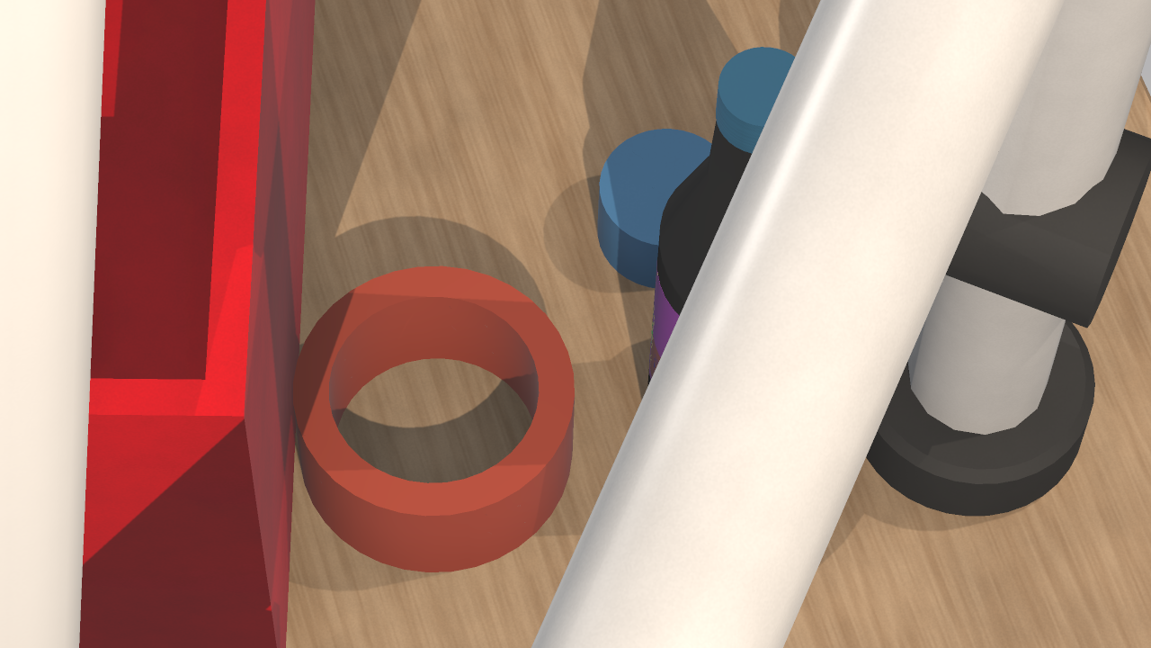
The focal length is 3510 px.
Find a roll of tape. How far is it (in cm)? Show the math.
Pixel: (434, 329)
Edges: (433, 266), (433, 571)
Size in pixels = 571 - 266 = 305 px
Actual size ≈ 11.2 cm
Depth = focal length · actual size / size in pixels = 3510 · 11.2 / 305 = 128.9 cm
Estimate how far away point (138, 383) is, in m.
1.073
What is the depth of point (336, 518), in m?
1.279
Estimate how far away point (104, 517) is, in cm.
113.1
